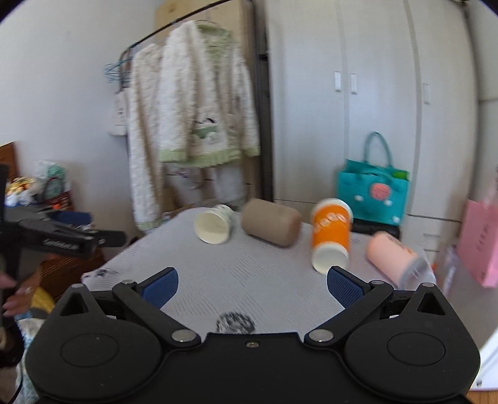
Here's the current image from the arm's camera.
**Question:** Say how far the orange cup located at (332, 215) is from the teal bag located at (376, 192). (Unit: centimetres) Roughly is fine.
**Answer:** 52 cm or so.

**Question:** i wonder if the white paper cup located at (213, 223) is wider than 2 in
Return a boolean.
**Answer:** True

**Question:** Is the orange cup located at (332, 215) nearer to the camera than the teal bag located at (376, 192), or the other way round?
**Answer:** That's the orange cup.

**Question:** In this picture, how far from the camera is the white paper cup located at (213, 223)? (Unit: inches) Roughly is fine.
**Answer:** The camera is 18 in from the white paper cup located at (213, 223).

